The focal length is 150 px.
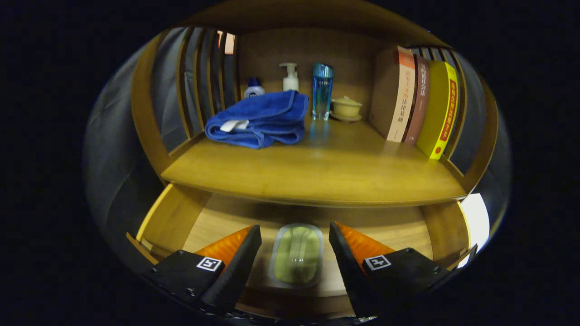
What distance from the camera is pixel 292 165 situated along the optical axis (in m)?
0.20

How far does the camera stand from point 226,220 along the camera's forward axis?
248 millimetres

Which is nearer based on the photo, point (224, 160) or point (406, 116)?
point (224, 160)

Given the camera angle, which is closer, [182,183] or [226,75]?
[182,183]

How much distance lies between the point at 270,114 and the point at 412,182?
0.26m

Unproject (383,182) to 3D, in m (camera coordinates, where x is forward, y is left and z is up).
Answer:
(0.169, -0.116, -0.020)

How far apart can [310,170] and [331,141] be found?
11.4 cm

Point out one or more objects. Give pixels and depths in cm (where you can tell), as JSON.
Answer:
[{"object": "drawer", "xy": [312, 222], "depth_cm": 24.2}, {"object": "clear case", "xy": [297, 255]}, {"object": "blue towel", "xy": [261, 118], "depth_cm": 23.2}, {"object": "countertop", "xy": [317, 172], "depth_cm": 18.9}, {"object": "books", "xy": [419, 102]}]

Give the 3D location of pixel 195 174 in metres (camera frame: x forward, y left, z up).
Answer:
(0.184, 0.147, -0.009)

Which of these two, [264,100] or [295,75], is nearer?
[264,100]

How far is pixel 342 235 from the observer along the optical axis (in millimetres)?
115

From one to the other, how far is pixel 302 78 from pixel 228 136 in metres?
0.31

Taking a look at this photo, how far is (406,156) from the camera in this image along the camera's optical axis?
0.23 m

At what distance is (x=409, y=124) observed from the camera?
0.25 metres

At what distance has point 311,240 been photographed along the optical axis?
0.20 meters

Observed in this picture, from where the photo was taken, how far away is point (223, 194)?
16.4 centimetres

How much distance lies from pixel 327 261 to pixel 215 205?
25.0 cm

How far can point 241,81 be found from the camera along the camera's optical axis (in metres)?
0.38
